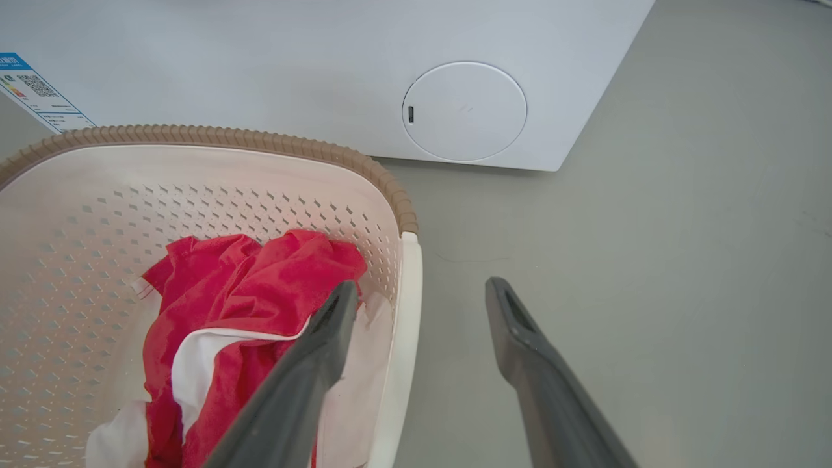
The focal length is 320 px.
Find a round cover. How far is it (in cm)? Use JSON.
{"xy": [463, 112], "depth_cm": 32.1}
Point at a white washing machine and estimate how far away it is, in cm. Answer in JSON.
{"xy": [260, 65], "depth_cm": 29.6}
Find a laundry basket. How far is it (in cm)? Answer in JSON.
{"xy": [194, 136], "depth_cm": 21.2}
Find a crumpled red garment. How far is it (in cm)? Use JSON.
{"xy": [260, 285], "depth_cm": 20.9}
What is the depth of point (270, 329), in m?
0.20
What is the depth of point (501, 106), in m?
0.31
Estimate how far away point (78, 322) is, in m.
0.22
